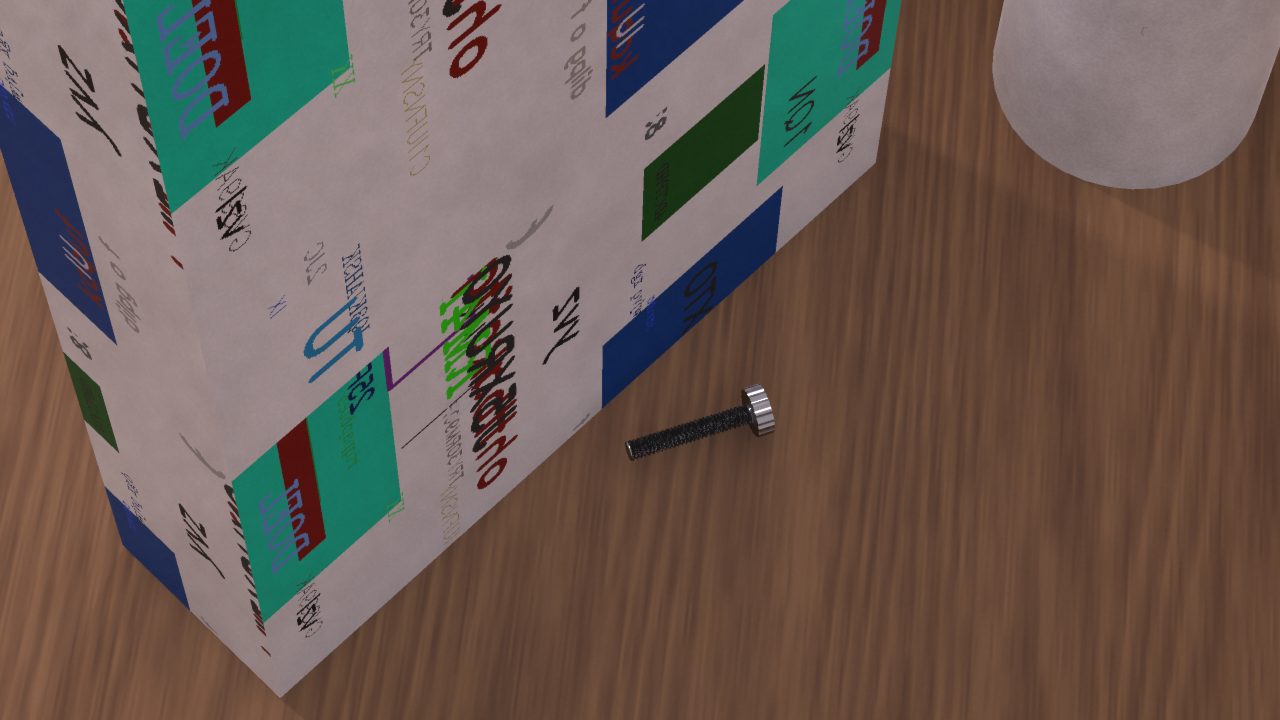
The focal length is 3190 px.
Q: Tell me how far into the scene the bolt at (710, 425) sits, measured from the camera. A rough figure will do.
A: ~0.74 m
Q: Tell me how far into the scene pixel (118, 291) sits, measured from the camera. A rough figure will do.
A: ~0.58 m
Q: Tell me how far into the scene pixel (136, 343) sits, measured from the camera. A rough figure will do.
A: ~0.60 m
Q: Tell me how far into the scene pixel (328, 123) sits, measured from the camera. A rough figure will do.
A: ~0.55 m
